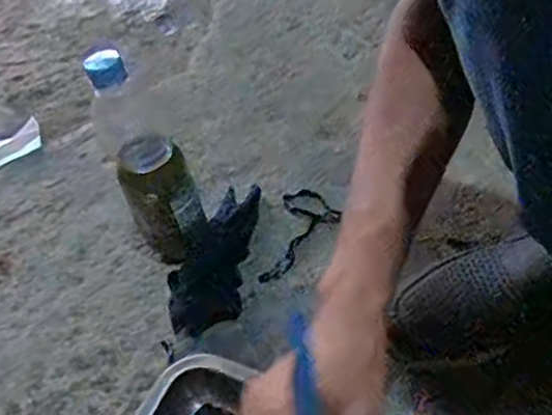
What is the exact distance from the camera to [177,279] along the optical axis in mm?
668

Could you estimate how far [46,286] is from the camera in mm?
704

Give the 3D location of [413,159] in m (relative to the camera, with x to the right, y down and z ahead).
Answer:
(0.098, -0.034, 0.444)

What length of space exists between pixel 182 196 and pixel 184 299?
0.349 ft

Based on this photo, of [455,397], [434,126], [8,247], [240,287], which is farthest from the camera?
[8,247]

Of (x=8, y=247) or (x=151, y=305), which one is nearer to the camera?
(x=151, y=305)

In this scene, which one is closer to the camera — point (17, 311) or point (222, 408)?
point (222, 408)

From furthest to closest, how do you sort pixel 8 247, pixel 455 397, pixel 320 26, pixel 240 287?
pixel 320 26 > pixel 8 247 > pixel 240 287 > pixel 455 397

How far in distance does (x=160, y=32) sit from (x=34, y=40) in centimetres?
21.8

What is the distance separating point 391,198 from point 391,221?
0.017m

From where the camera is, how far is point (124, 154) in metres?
0.855

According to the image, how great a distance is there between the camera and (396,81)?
1.541ft

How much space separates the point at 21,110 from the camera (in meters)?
0.940

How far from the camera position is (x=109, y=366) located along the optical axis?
632 mm

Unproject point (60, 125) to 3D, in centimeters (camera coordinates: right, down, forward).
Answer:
(-30.3, -11.6, 90.9)

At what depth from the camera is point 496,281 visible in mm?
568

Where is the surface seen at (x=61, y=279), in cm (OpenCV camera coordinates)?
(-23.5, 7.9, 70.9)

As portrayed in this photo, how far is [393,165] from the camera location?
0.445 meters

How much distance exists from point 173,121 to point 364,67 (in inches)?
10.92

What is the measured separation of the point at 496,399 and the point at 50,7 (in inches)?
39.11

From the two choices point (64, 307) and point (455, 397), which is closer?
point (455, 397)

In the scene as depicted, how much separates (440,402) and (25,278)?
0.463 m

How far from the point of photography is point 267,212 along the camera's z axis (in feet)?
2.422
